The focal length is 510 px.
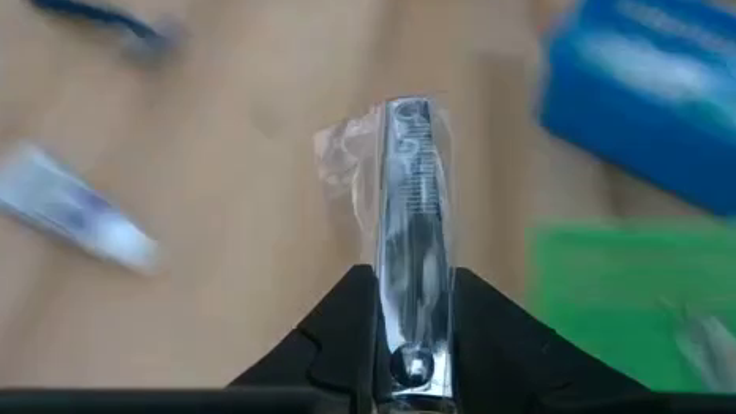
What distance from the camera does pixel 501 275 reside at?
25.3 centimetres

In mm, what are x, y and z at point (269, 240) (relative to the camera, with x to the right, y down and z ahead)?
(-49, 17, 252)

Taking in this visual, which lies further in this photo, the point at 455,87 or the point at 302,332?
the point at 455,87

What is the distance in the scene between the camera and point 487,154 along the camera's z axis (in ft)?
0.969

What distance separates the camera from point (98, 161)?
0.268 meters

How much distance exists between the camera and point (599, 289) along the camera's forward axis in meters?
0.230

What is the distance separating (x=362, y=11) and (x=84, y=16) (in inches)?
7.14

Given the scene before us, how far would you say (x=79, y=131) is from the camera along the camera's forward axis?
27.7 cm

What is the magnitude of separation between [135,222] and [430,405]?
8.14 inches

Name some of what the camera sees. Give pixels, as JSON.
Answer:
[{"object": "clear wrapper", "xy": [406, 234]}]

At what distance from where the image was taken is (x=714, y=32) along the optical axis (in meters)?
0.309

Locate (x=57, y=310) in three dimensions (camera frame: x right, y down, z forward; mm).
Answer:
(-136, 45, 223)

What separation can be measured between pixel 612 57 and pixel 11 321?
1.063 feet

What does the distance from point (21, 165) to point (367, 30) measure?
22.0 cm

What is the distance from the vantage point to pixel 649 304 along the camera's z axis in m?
0.237

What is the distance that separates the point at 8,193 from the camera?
25.0cm

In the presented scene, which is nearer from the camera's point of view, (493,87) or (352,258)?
(352,258)

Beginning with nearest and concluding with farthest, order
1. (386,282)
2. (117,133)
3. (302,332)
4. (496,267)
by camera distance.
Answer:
(302,332) < (386,282) < (496,267) < (117,133)
